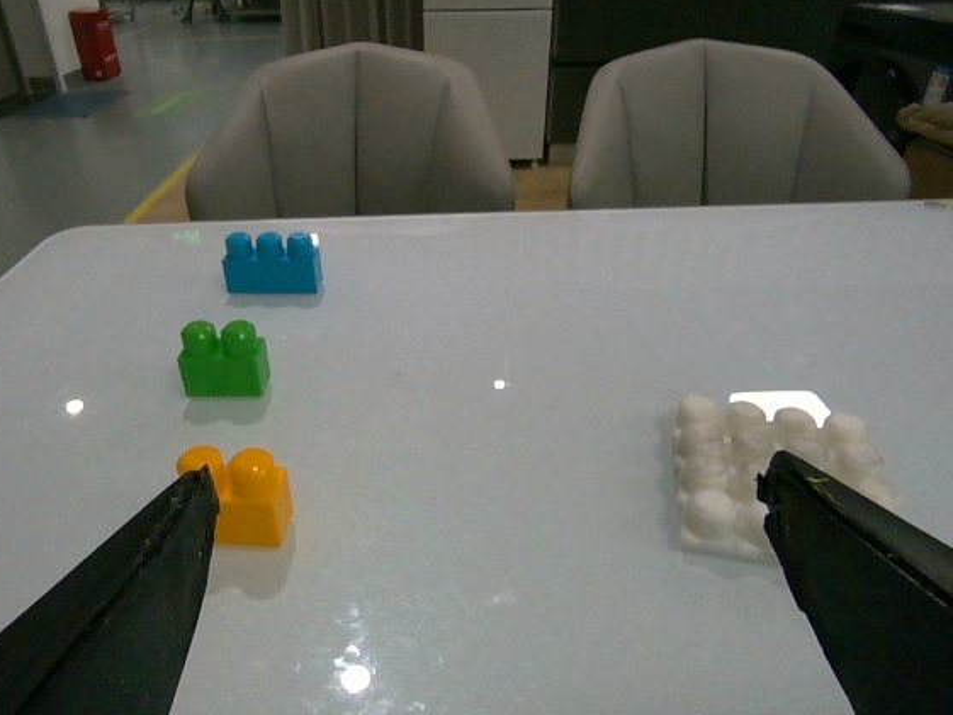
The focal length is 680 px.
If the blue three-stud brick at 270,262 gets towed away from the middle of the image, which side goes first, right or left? left
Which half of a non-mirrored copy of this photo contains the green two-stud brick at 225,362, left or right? left
